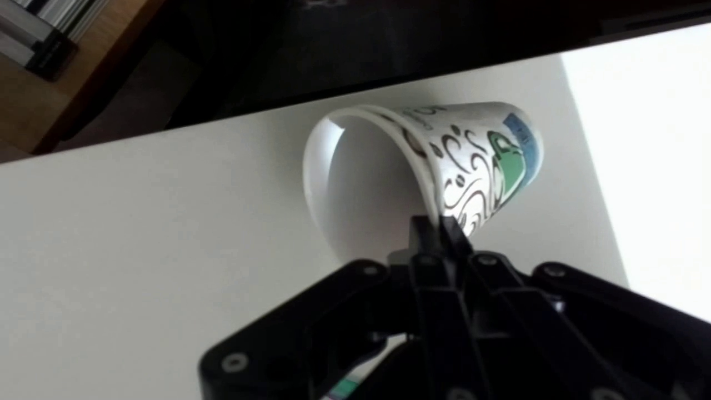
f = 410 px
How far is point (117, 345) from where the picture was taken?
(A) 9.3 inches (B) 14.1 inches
(A) 9.3 inches
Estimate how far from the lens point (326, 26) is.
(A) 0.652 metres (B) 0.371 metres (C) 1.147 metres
(C) 1.147 metres
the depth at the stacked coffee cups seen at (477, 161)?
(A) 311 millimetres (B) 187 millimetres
(B) 187 millimetres
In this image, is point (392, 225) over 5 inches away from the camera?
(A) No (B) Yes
(B) Yes
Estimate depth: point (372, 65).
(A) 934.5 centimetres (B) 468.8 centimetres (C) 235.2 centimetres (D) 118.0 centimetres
(D) 118.0 centimetres
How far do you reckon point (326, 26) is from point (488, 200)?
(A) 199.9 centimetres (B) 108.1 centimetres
(B) 108.1 centimetres
